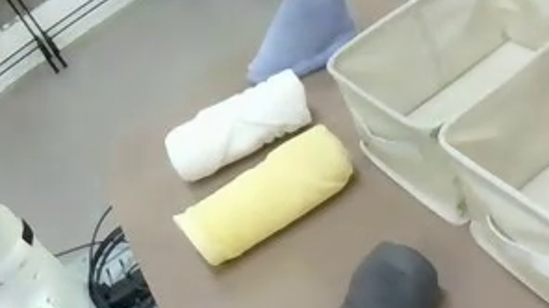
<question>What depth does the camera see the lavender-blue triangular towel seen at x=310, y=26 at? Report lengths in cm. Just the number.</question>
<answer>101.2</answer>
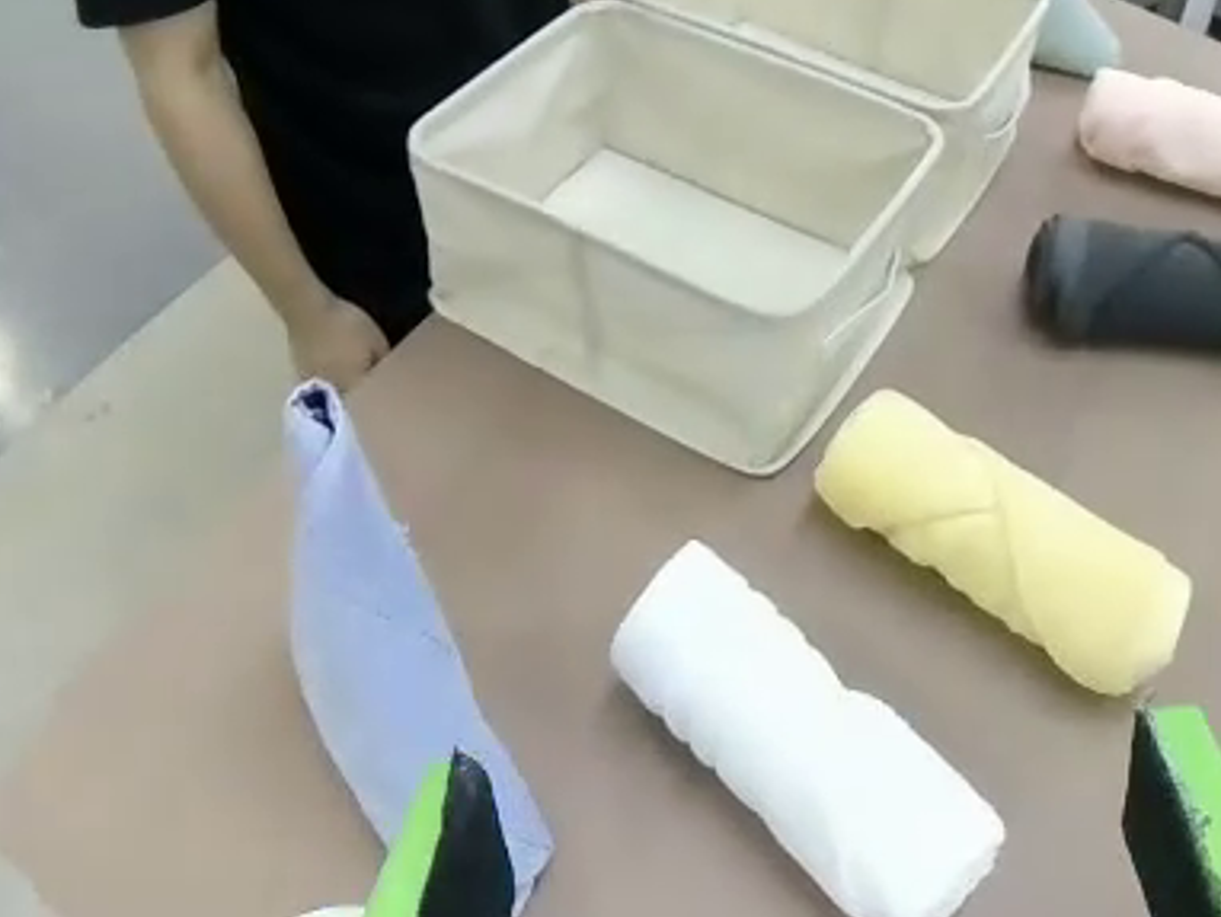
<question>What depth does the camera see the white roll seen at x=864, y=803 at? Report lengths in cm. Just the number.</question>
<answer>51.3</answer>
